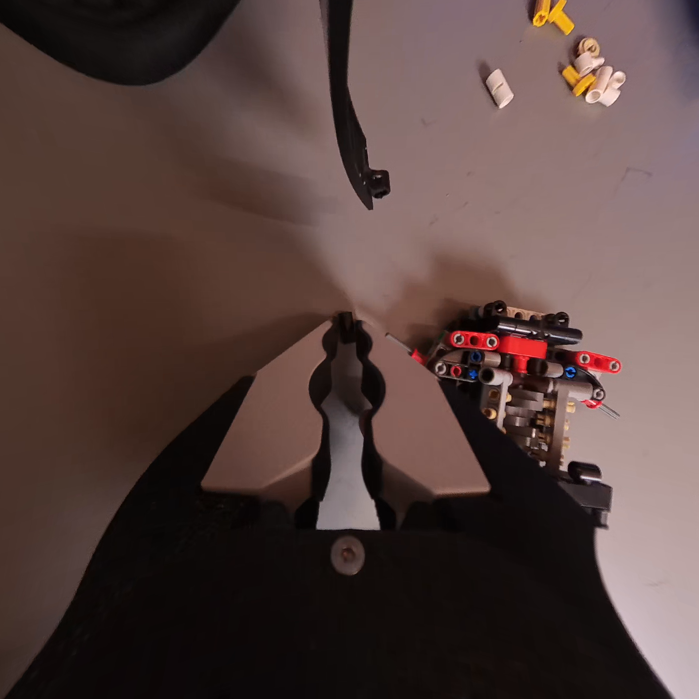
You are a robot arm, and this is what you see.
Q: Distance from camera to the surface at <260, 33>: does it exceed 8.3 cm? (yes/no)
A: yes
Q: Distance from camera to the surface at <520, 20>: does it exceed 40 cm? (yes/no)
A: no
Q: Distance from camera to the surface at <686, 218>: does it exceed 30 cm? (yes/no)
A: no
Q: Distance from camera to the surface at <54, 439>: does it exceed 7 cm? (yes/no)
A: yes
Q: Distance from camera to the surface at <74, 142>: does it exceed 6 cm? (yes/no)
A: yes
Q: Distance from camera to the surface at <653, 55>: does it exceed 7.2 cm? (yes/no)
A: yes
